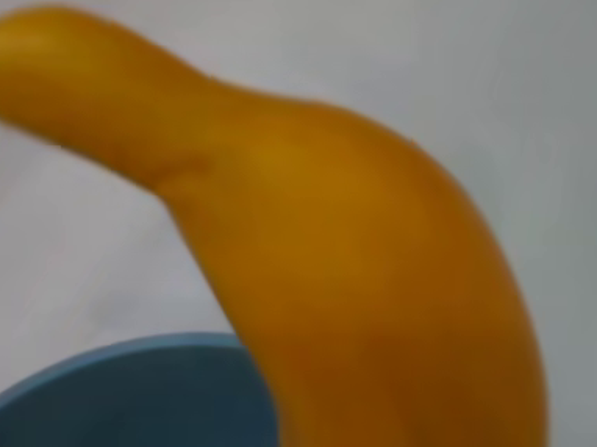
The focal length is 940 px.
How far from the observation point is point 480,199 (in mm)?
292

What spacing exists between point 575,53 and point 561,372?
4.46 inches

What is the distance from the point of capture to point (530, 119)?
0.303 m

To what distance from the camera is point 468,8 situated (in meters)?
0.336

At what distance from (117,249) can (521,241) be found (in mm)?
134

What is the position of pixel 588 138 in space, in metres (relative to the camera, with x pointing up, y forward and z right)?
(0.026, 0.292, 0.090)

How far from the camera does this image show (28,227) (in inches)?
13.36

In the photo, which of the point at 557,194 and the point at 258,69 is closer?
the point at 557,194

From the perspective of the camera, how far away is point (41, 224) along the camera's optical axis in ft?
1.111

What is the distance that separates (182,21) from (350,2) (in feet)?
0.226

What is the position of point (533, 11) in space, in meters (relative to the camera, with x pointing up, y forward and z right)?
(0.073, 0.326, 0.081)

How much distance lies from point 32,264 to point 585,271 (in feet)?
0.604

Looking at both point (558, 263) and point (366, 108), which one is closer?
point (558, 263)

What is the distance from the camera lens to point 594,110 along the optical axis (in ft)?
0.976

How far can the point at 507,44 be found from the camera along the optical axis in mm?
322

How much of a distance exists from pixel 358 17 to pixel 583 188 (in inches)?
4.41

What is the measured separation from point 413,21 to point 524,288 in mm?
117

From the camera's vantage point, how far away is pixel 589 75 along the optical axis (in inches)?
12.00

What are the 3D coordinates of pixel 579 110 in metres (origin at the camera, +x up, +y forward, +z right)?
(0.036, 0.299, 0.089)

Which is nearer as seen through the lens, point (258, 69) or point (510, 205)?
point (510, 205)

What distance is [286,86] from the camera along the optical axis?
341mm
